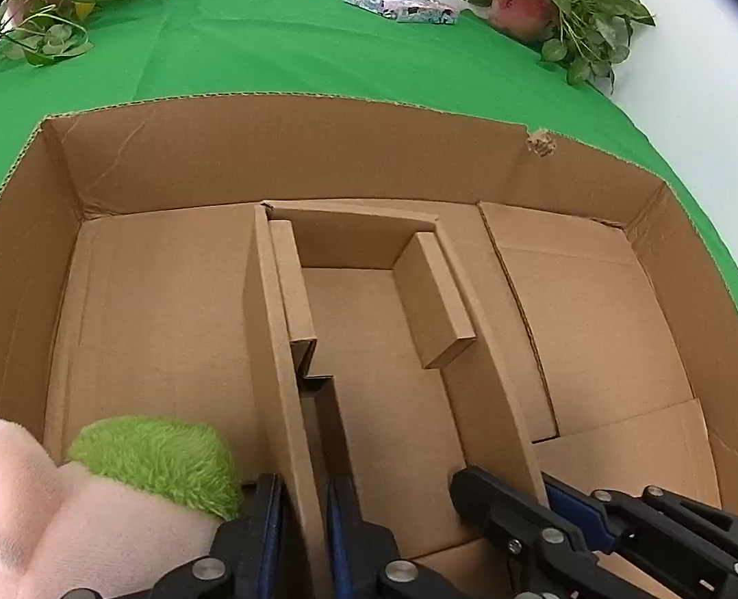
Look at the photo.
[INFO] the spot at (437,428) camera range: 17.3 cm.
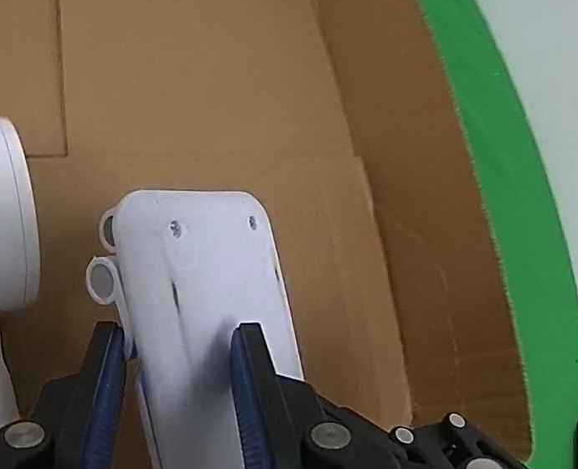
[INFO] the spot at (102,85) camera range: 18.9 cm.
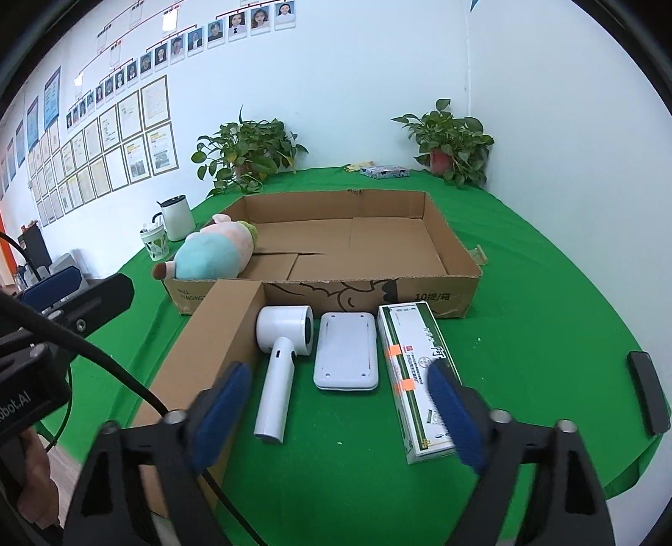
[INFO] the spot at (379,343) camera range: 33.5 cm.
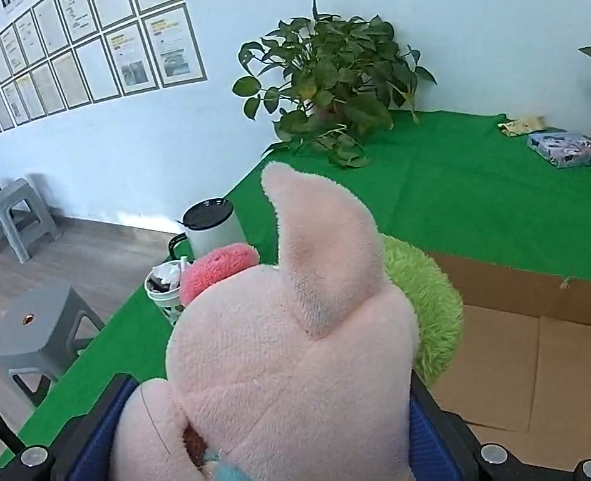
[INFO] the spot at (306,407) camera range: 8.6 cm.
